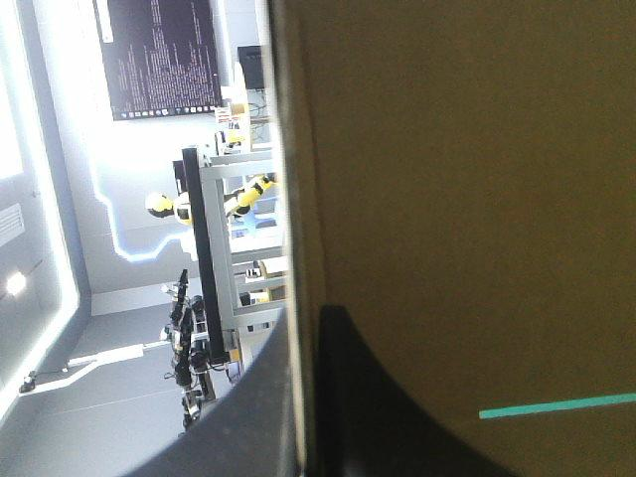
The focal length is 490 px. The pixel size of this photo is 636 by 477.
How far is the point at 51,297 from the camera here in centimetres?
447.7

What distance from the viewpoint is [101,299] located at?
5108 mm

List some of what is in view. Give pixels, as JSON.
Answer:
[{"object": "box", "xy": [457, 199]}]

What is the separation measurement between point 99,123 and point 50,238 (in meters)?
1.160

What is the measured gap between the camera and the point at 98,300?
5103 mm

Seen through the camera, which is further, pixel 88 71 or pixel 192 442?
pixel 88 71

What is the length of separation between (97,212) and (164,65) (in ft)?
5.220

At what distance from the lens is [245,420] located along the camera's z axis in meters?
0.071

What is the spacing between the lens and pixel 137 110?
4726 millimetres

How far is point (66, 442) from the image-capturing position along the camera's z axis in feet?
11.775

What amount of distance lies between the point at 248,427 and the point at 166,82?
5.008 meters

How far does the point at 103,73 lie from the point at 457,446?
16.713 feet

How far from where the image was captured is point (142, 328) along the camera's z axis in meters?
4.893

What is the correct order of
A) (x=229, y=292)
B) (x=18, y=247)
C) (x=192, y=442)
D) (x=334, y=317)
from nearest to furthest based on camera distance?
(x=192, y=442) → (x=334, y=317) → (x=229, y=292) → (x=18, y=247)

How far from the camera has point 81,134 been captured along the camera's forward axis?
4.685 metres

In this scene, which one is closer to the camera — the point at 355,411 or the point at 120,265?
the point at 355,411

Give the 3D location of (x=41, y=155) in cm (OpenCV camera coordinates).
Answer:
(-240.9, -51.8, 438.6)

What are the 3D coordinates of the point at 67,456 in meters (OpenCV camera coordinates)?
(-1.733, 1.707, 3.486)
